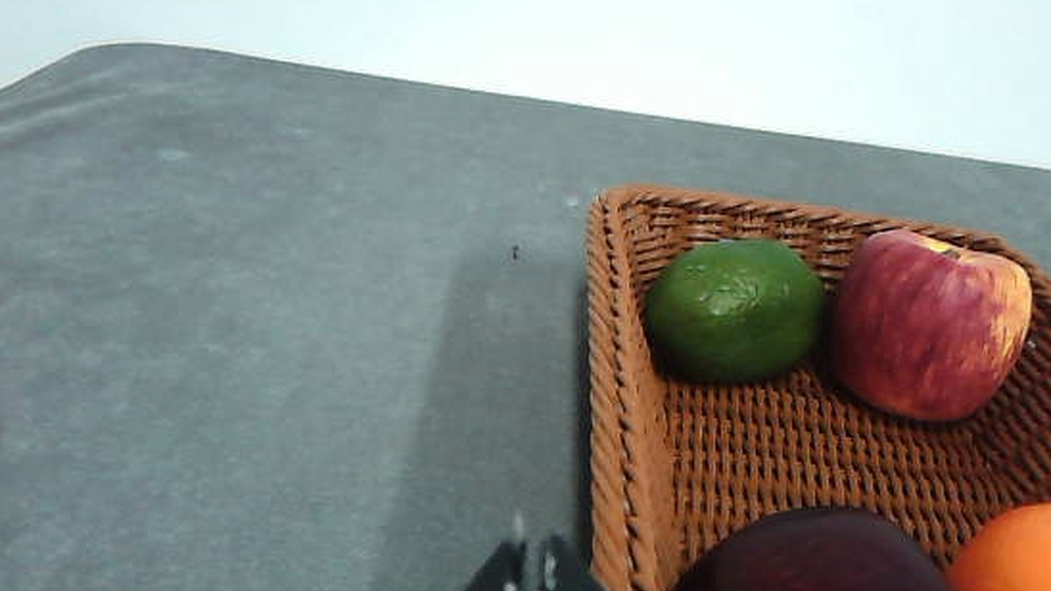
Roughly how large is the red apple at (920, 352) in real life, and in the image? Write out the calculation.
True size ≈ 6.8 cm
Opposite edges: (904, 416), (950, 244)
Apparent size = √((950 - 904)² + (416 - 244)²) = 178 px
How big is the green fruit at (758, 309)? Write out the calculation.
True size ≈ 7.1 cm
Opposite edges: (645, 309), (821, 309)
Apparent size = 821 - 645 = 176 px
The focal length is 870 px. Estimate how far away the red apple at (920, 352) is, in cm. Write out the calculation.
Depth = focal length × true size / apparent size = 870 × 6.8 / 178 = 33.2 cm
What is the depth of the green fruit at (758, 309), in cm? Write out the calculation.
Depth = focal length × true size / apparent size = 870 × 7.1 / 176 = 35.1 cm
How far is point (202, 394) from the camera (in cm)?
33.6
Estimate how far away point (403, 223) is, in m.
0.489
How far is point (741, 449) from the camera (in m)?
0.334
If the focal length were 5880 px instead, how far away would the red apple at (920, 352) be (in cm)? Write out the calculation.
Depth = focal length × true size / apparent size = 5880 × 6.8 / 178 = 224.6 cm
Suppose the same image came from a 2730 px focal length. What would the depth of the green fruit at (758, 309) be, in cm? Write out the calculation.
Depth = focal length × true size / apparent size = 2730 × 7.1 / 176 = 110.1 cm
